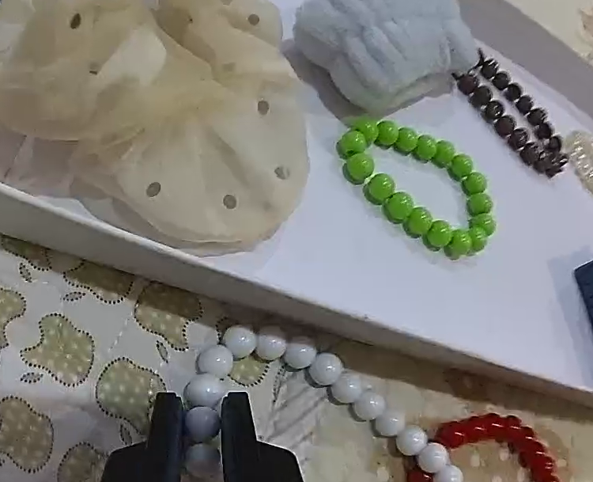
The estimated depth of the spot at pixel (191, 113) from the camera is 12.8 centimeters.
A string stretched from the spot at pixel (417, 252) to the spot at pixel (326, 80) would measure 7.8 centimeters.
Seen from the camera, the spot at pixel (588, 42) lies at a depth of 37.8 centimeters.
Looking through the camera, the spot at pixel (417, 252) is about 17.5 centimeters away.
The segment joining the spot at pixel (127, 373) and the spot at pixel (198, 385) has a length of 2.0 centimeters.
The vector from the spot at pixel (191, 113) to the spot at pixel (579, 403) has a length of 18.9 centimeters.
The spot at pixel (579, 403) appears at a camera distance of 17.6 centimeters.
